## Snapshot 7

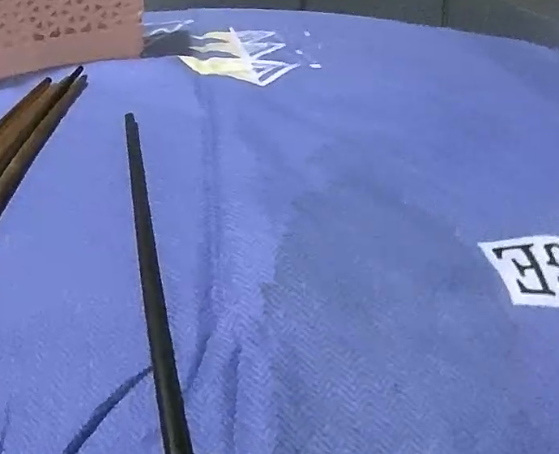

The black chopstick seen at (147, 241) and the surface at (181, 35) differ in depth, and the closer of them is the black chopstick seen at (147, 241).
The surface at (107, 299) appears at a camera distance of 0.16 m.
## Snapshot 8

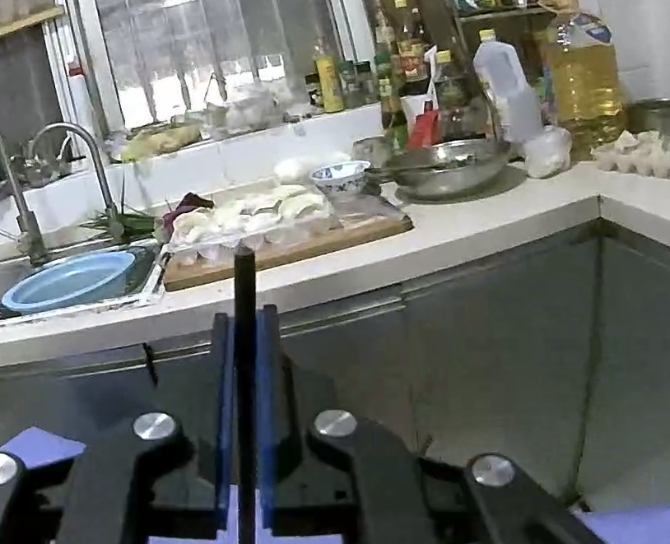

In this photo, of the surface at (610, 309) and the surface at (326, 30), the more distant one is the surface at (326, 30).
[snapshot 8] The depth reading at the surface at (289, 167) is 1.06 m.
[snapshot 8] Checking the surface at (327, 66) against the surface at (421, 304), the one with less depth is the surface at (421, 304).
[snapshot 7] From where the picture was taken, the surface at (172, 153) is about 0.23 m away.
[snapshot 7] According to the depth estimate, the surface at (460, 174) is 0.24 m from the camera.
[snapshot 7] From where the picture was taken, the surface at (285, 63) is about 0.34 m away.
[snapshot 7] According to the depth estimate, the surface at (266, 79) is 0.31 m from the camera.
